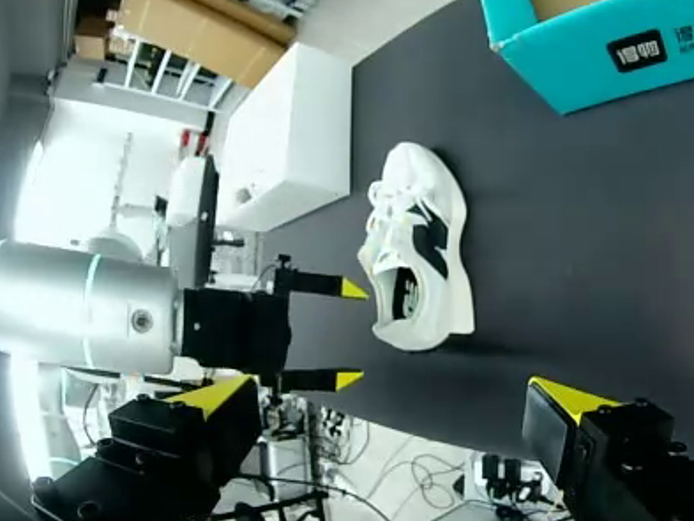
- Along the viewing direction, how far away is the shoebox at pixel 657,29?
- 7 inches from the camera.
- Which of the shoe at pixel 419,256 and point 339,309 is the camera farther from?
- Point 339,309 is more distant.
- Work out how far point 177,297 is from the camera's viewpoint.
- Its depth is about 11 inches.
- Give the depth of point 565,83 relative to the camera.
- Around 12 inches.
